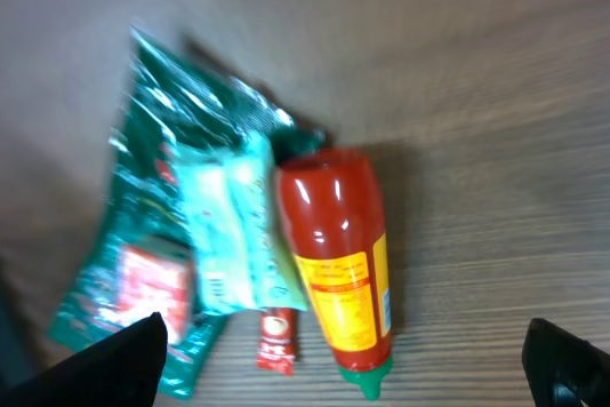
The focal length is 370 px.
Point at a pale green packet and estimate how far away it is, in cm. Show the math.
Pixel: (246, 265)
Opposite edges: (222, 148), (255, 308)
Size in the image = sqrt((255 - 222)**2 + (308 - 148)**2) = 163 px
Actual size ~ 10.9 cm
Distance = focal length * actual size / size in the image = 370 * 10.9 / 163 = 24.7 cm
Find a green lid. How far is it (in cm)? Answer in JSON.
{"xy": [367, 378], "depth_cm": 24.7}
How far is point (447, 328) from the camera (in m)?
0.261
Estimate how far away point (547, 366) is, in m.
0.084
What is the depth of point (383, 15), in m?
0.216
